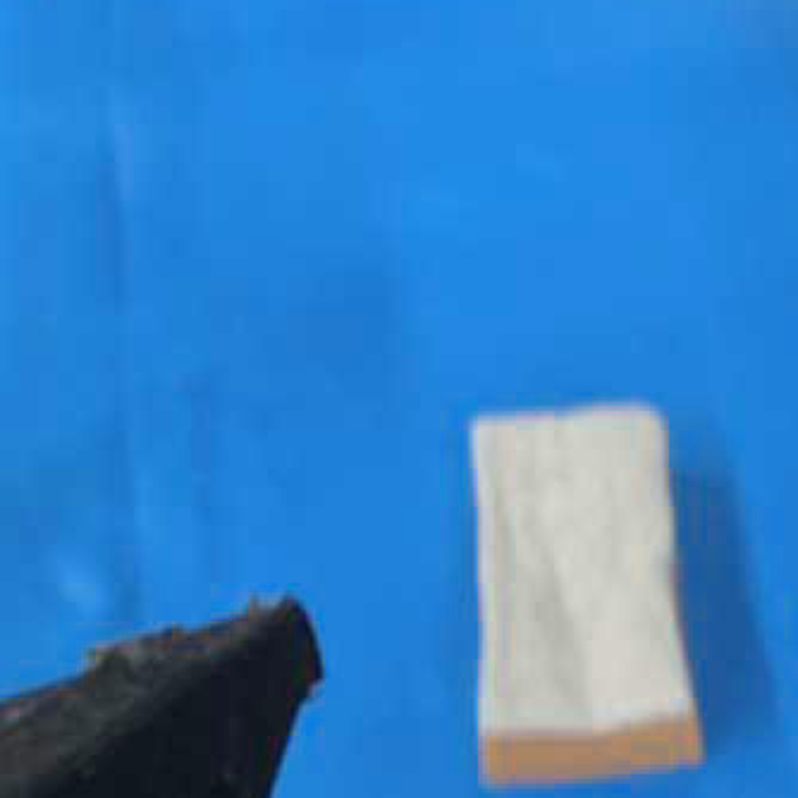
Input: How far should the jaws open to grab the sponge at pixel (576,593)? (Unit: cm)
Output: 5.4 cm
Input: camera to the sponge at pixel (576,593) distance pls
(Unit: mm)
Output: 428 mm
